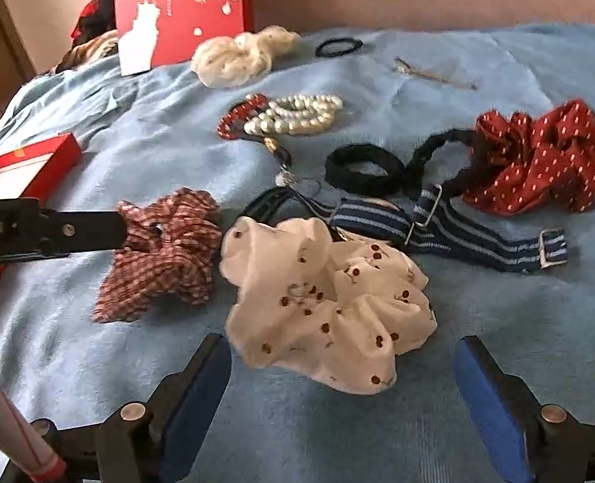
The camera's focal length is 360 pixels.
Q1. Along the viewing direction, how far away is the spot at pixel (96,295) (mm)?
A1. 213 millimetres

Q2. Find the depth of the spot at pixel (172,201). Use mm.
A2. 204 millimetres

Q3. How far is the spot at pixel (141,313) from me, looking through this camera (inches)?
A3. 7.0 inches

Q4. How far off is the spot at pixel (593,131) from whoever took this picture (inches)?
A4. 5.6 inches

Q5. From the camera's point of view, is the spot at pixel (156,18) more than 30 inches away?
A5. No

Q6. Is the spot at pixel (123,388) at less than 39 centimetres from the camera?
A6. Yes

